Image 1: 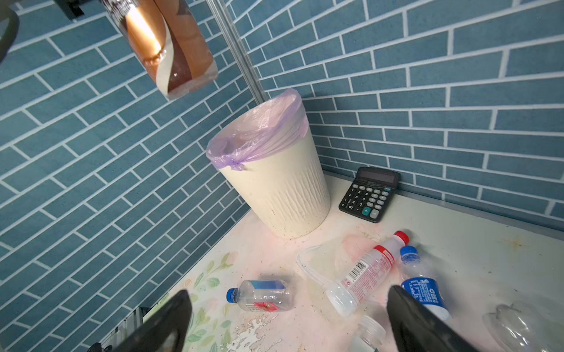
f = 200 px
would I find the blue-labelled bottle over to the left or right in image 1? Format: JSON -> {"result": "right"}
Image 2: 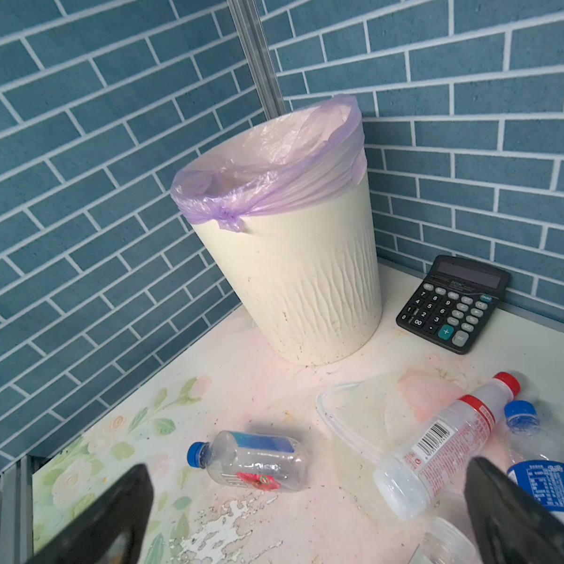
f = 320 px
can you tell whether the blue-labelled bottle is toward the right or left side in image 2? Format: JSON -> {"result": "right"}
